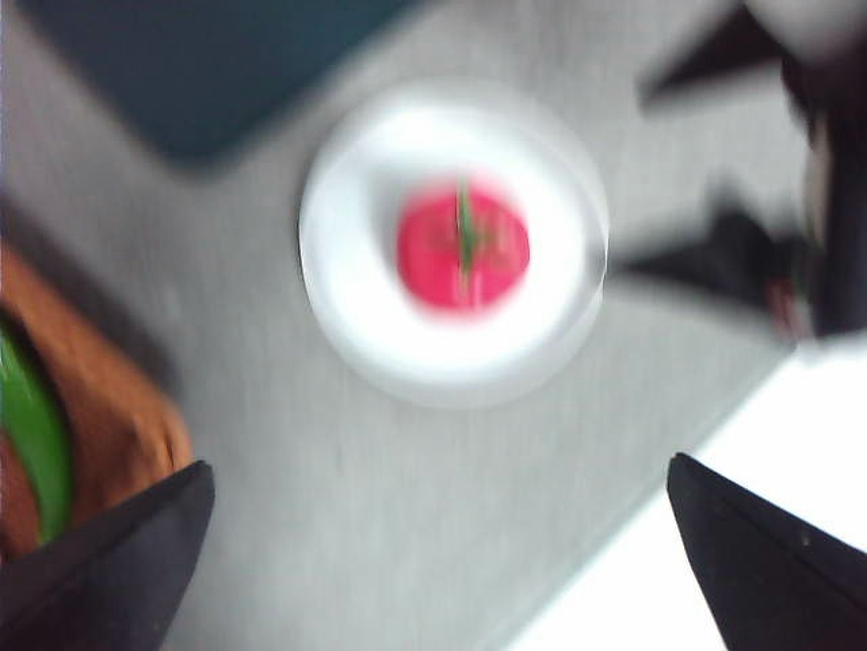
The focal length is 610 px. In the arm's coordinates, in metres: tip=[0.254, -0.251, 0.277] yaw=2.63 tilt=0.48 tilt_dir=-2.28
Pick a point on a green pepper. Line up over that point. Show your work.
Green pepper: pixel (31, 417)
Going straight down, the gripper lands at: (404, 420)
Error right in the image ≈ -0.194 m
Error up in the image ≈ 0.006 m
Image right, in the arm's axes = (cos(yaw), sin(yaw)) = (cos(2.63), sin(2.63)) = (-0.872, 0.490)
Image up, in the arm's axes = (-sin(yaw), cos(yaw)) = (-0.490, -0.872)
Move = error right × image right + error up × image up = -0.194 × (-0.872, 0.490) + 0.006 × (-0.490, -0.872) = (0.166, -0.100) m
New position = tip + move = (0.254, -0.251) + (0.166, -0.100) = (0.420, -0.351) m
Length of the move = √(0.166² + (-0.100)²) = 0.194 m
Already lined up (within 0.02 m)? 0.194 ≥ 0.02, so no
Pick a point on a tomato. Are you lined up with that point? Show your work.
Tomato: pixel (462, 238)
Going straight down, the gripper lands at: (404, 420)
Error right in the image ≈ 0.032 m
Error up in the image ≈ 0.104 m
Image right, in the arm's axes = (cos(yaw), sin(yaw)) = (cos(2.63), sin(2.63)) = (-0.872, 0.490)
Image up, in the arm's axes = (-sin(yaw), cos(yaw)) = (-0.490, -0.872)
Move = error right × image right + error up × image up = 0.032 × (-0.872, 0.490) + 0.104 × (-0.490, -0.872) = (-0.079, -0.075) m
New position = tip + move = (0.254, -0.251) + (-0.079, -0.075) = (0.175, -0.326) m
Length of the move = √((-0.079)² + (-0.075)²) = 0.109 m
Lined up (within 0.02 m)? 0.109 ≥ 0.02, so no
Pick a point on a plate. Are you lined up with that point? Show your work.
Plate: pixel (435, 129)
Going straight down, the gripper lands at: (404, 420)
Error right in the image ≈ 0.018 m
Error up in the image ≈ 0.178 m
Image right, in the arm's axes = (cos(yaw), sin(yaw)) = (cos(2.63), sin(2.63)) = (-0.872, 0.490)
Image up, in the arm's axes = (-sin(yaw), cos(yaw)) = (-0.490, -0.872)
Move = error right × image right + error up × image up = 0.018 × (-0.872, 0.490) + 0.178 × (-0.490, -0.872) = (-0.103, -0.146) m
New position = tip + move = (0.254, -0.251) + (-0.103, -0.146) = (0.151, -0.397) m
Length of the move = √((-0.103)² + (-0.146)²) = 0.179 m
Lined up (within 0.02 m)? 0.179 ≥ 0.02, so no
